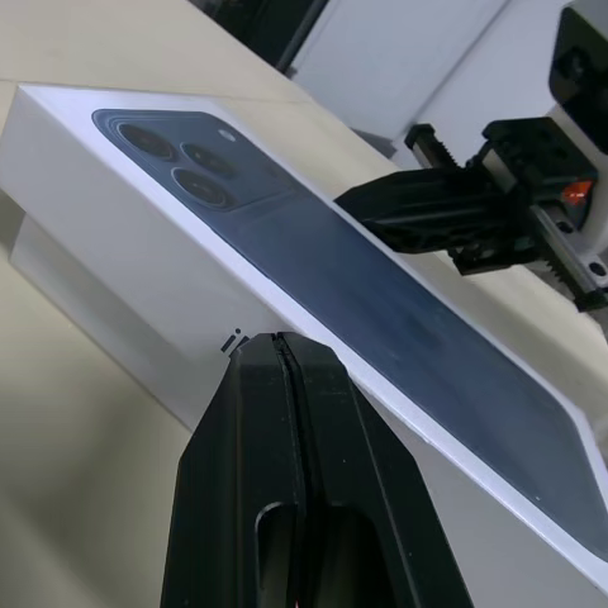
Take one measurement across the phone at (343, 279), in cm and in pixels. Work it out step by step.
Physical size ≈ 16.0 cm
Endpoints: (143, 110), (602, 499)
Apparent size = √((602 - 143)² + (499 - 110)²) = 602 px
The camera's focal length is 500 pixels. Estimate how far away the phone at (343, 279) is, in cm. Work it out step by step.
Depth = focal length · physical size / apparent size = 500 · 16.0 / 602 = 13.3 cm
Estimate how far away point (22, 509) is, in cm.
9.6
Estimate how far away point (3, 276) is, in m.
0.137
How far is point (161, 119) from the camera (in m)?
0.148
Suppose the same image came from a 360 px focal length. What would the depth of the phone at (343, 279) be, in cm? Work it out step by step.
Depth = focal length · physical size / apparent size = 360 · 16.0 / 602 = 9.6 cm
